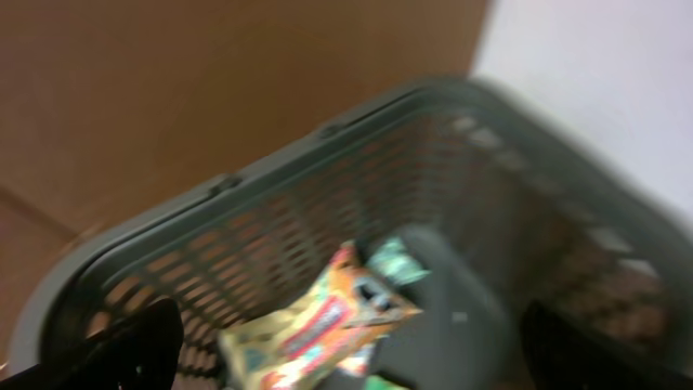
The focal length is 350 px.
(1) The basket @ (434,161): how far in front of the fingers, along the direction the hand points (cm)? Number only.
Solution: 33.2
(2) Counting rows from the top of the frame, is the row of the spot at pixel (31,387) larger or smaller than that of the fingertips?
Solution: larger
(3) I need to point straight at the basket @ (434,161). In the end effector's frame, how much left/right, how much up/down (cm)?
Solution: right 10.4, down 7.9
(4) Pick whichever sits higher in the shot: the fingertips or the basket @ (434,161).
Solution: the basket @ (434,161)
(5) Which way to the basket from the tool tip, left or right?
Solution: right
